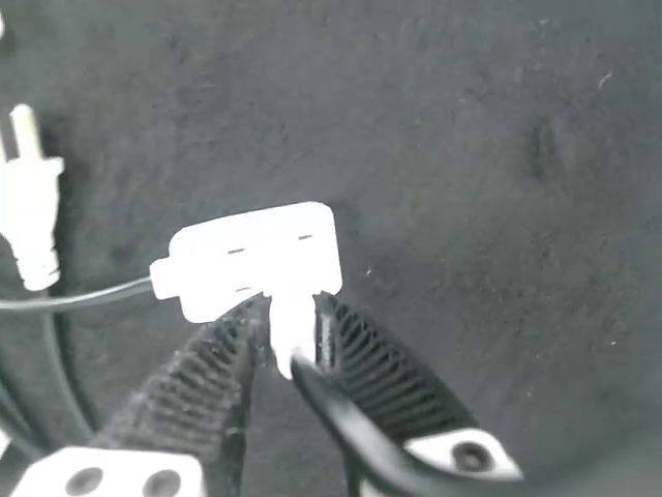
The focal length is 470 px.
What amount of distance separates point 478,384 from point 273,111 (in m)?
0.128

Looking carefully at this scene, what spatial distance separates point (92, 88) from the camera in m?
0.147

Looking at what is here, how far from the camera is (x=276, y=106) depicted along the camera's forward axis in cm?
15.4

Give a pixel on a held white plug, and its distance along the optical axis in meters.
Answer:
(291, 333), 0.122 meters

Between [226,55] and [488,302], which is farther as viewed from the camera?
[488,302]

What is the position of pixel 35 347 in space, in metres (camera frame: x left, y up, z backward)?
(0.099, -0.036, -0.161)

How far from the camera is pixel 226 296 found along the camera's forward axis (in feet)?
0.476

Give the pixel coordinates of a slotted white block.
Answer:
(253,260)

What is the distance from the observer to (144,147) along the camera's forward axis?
152 mm

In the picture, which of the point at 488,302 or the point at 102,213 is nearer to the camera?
the point at 102,213

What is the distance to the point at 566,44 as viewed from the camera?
160 millimetres

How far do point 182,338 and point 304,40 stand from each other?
0.109 meters

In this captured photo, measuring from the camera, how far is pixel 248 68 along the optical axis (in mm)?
151

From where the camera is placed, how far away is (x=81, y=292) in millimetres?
159

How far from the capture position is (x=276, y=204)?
0.161m

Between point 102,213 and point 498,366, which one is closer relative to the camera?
point 102,213

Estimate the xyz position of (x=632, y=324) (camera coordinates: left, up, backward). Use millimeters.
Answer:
(-120, -32, -185)

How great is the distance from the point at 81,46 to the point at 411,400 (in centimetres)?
13.9

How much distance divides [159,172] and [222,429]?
0.097 meters
